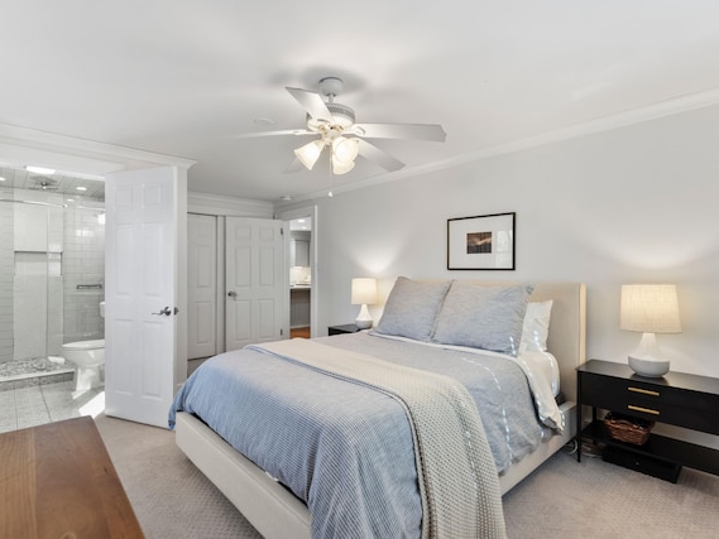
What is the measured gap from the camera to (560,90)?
235 centimetres

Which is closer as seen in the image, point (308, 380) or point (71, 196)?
point (308, 380)

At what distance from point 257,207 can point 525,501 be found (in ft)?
16.3

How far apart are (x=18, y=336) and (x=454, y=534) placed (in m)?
5.13

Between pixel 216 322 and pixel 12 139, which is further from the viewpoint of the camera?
pixel 216 322

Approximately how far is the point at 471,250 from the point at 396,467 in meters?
2.45

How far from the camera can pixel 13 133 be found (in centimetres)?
280

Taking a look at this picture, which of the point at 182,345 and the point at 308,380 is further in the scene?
the point at 182,345

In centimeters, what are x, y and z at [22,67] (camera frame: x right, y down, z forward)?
(-178, -107, 199)

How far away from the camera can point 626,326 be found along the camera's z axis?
2472 millimetres

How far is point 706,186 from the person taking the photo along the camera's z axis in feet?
8.03

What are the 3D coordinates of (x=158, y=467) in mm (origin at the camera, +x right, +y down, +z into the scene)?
(-1314, 1297, 2497)

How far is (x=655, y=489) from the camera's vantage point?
7.58 ft

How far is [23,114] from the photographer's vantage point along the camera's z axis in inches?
101

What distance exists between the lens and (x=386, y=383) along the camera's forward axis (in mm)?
1860

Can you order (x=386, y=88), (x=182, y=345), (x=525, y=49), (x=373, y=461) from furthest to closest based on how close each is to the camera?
(x=182, y=345), (x=386, y=88), (x=525, y=49), (x=373, y=461)

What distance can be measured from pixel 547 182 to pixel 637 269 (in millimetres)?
903

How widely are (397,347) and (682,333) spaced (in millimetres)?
1825

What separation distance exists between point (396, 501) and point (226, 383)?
1178 millimetres

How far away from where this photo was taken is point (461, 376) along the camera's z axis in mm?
2087

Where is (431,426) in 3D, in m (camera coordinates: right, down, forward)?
(0.30, 0.66, 1.65)

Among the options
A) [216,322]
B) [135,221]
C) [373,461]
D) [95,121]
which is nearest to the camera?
[373,461]

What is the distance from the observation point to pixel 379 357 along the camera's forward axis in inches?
99.6
